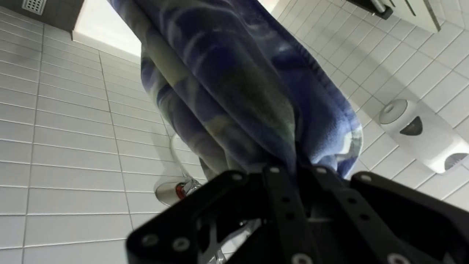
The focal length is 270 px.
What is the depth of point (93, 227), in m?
0.658
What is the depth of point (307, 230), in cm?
8.0
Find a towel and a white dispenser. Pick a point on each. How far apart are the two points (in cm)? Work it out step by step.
Towel: at (254, 107), depth: about 15.2 cm
White dispenser: at (417, 129), depth: about 89.9 cm
Difference across the image: about 60.1 cm
Depth difference = 89.9 - 15.2 = 74.7 cm
Straight-line distance = sqrt(difference across the image^2 + depth difference^2) = sqrt(60.1^2 + 74.7^2) = 95.9 cm
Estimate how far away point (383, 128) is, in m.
0.995
